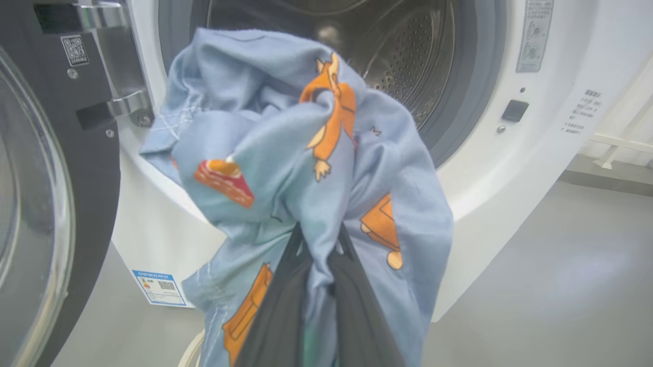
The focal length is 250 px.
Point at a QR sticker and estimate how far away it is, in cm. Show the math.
Location: (73, 45)
Opposite edges: (70, 35), (79, 64)
Size in pixels = √((79 − 70)² + (64 − 35)²) = 30 px
Real size ≈ 2.0 cm
Distance from the camera = focal length × real size ÷ size in pixels = 250 × 2.0 ÷ 30 = 16.7 cm
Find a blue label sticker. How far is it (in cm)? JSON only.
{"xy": [157, 283], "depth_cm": 40.6}
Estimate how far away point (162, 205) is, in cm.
30.2
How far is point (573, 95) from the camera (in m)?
0.23
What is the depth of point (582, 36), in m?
0.21
